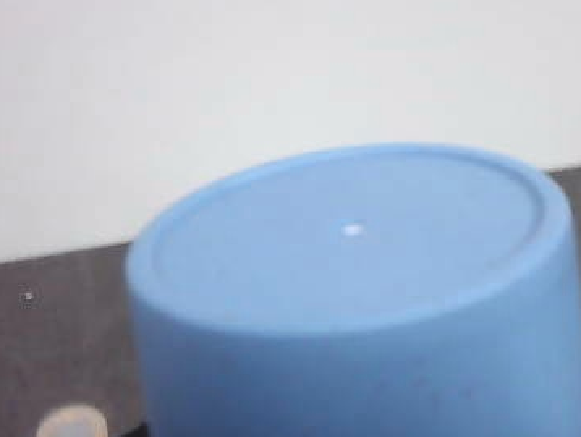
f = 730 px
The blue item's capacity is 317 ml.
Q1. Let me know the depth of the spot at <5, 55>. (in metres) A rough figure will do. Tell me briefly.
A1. The scene depth at the spot at <5, 55> is 0.53 metres.

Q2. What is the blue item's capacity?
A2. 317 ml

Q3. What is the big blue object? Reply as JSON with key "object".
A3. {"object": "upside-down cup"}

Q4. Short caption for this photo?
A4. Upturned blue cup on dark surface

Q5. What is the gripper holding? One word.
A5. Nothing

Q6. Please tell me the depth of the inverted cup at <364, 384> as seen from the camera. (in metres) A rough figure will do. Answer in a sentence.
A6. Along the camera's viewing axis, the inverted cup at <364, 384> is 0.07 metres out.

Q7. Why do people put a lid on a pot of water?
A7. A lid traps heat so the water boils faster.

